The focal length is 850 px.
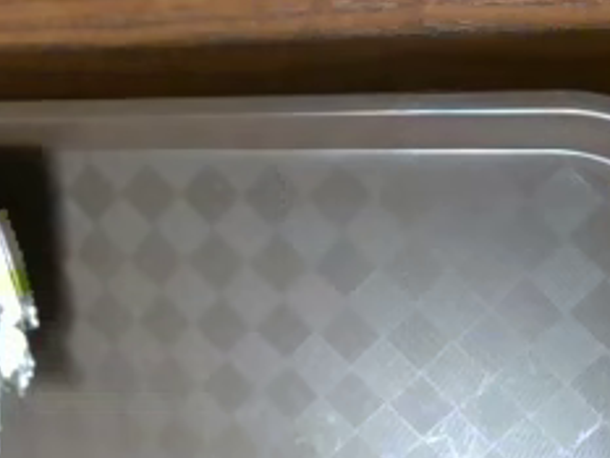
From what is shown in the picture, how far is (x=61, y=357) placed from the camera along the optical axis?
25.1 cm

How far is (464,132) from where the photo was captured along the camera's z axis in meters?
0.189

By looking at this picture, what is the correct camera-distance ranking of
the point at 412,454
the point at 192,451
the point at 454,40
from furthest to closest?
the point at 192,451
the point at 412,454
the point at 454,40

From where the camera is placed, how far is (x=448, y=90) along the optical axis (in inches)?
7.54

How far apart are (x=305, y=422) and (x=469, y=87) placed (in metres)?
0.098

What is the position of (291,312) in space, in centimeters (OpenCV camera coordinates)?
(-0.3, 2.1, 21.9)

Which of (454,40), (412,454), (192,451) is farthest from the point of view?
(192,451)

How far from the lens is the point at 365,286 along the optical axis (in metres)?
0.209

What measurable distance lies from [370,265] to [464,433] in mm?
48

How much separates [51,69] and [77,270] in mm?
55

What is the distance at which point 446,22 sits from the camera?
0.615 ft

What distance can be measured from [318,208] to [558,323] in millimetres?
64

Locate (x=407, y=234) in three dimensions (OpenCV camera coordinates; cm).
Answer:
(2.5, 0.1, 20.2)

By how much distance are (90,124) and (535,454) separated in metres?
0.138

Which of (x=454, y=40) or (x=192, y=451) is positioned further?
(x=192, y=451)

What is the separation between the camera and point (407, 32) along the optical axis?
0.191 meters

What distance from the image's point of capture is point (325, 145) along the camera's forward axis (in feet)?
0.669

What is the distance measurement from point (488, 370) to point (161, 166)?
0.097 meters

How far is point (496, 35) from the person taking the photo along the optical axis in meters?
0.184

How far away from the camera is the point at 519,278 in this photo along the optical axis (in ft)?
0.637

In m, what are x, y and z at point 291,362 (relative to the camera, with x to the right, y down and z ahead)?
(-0.003, 0.035, 0.223)

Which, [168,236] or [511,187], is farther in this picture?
[168,236]

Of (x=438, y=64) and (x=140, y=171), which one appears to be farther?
(x=140, y=171)
